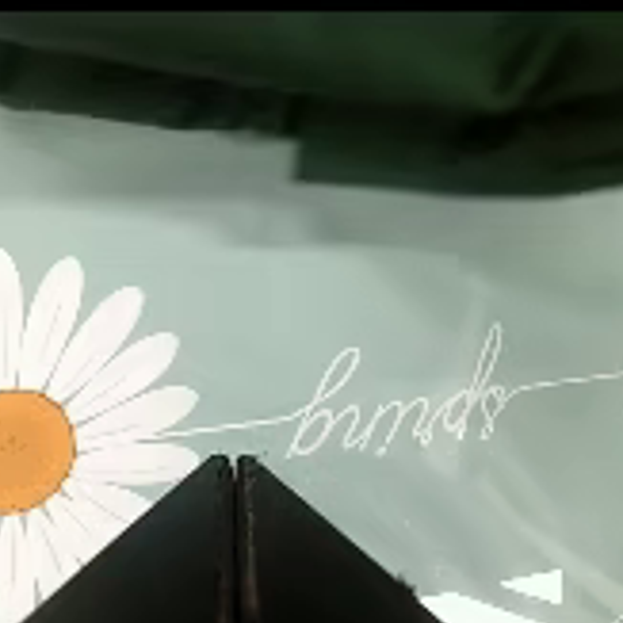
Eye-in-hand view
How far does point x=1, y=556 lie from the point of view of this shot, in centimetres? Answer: Point x=1, y=556 sits about 26.7 cm away.
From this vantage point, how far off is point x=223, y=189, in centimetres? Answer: Around 29.2 cm.
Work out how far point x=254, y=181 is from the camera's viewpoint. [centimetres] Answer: Roughly 29.7 cm from the viewpoint.
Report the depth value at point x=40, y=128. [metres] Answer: It's 0.261 m away.
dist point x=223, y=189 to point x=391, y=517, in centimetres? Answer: I'd say 13.8 cm.
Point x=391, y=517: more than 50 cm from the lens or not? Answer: No.
